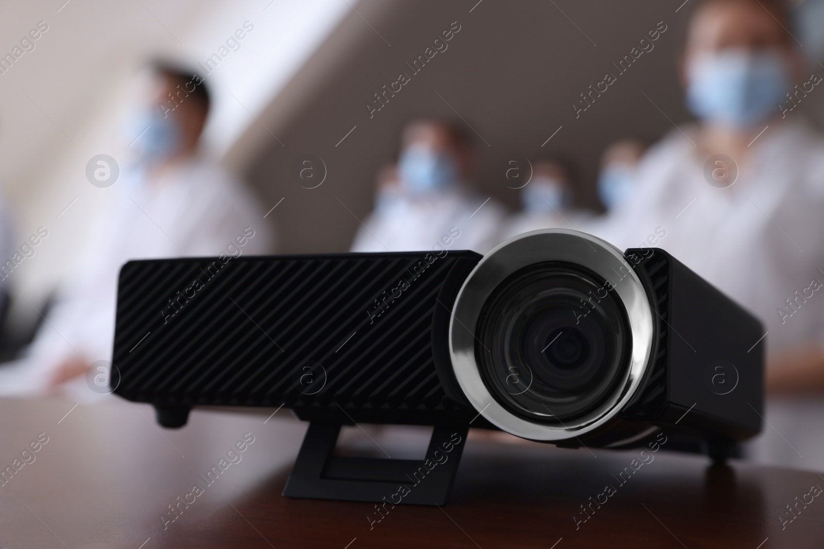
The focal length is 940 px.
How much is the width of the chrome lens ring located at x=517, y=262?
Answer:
around 9.6 cm
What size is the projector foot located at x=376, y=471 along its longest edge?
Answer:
around 8.3 cm
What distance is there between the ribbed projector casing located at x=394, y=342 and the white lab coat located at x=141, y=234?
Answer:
around 124.9 cm
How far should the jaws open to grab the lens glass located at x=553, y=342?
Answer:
around 7.1 cm
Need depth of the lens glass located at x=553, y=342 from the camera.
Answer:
around 44.0 cm
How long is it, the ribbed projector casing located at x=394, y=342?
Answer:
around 32.3 cm
